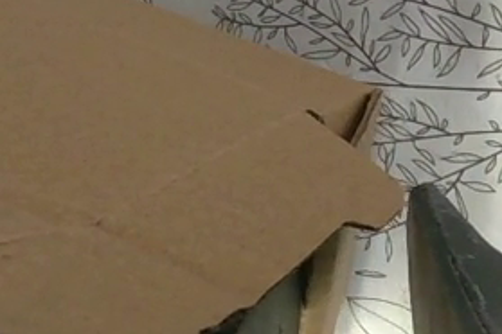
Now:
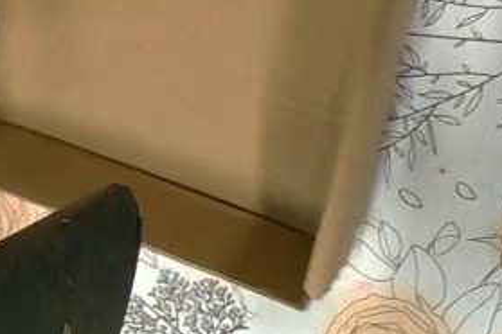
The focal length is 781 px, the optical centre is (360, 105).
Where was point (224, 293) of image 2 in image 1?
out of view
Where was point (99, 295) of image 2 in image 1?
on the gripper
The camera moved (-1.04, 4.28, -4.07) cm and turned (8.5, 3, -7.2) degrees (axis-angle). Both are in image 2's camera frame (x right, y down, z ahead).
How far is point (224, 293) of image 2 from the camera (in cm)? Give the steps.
In image 1: out of view, so can't triangulate
Estimated depth ~ 23.6 cm
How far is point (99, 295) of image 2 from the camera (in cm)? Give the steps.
In image 1: it moves with the camera, so can't triangulate
Estimated depth ~ 12.8 cm
